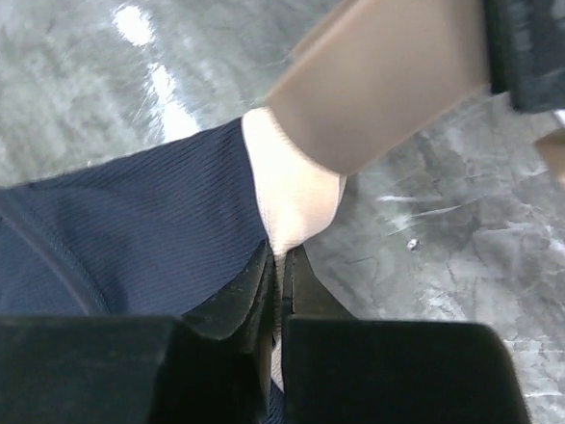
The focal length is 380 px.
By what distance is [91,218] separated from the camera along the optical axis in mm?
162

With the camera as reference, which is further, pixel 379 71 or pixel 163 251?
pixel 163 251

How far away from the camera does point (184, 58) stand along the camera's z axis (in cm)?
14.4

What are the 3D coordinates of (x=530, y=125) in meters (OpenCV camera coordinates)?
(0.094, -0.033, 0.139)

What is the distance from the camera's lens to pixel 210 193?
157 millimetres

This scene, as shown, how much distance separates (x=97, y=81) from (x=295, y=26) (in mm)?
80

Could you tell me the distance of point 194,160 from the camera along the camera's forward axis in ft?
0.50

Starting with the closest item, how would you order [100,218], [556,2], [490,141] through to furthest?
[556,2]
[490,141]
[100,218]

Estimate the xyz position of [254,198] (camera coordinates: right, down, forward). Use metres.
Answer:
(-0.011, -0.005, 0.153)

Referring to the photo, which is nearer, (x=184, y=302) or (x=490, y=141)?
(x=490, y=141)

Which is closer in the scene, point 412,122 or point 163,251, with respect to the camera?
point 412,122

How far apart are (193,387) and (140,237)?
134 mm

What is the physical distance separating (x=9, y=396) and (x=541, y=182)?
0.17 meters

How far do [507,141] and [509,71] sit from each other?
0.11 meters

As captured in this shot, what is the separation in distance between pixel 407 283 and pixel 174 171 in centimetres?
10.5

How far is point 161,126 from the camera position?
5.87 inches

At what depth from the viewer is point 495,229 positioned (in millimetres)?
146

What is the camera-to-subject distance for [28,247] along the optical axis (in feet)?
0.54

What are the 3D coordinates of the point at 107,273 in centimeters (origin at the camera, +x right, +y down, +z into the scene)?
(-7.6, 2.6, 16.7)

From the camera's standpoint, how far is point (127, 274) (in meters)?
0.17

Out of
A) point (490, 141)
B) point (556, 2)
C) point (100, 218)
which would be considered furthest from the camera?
point (100, 218)

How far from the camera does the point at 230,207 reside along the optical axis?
0.517 ft

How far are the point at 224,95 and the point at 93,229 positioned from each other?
0.261 ft
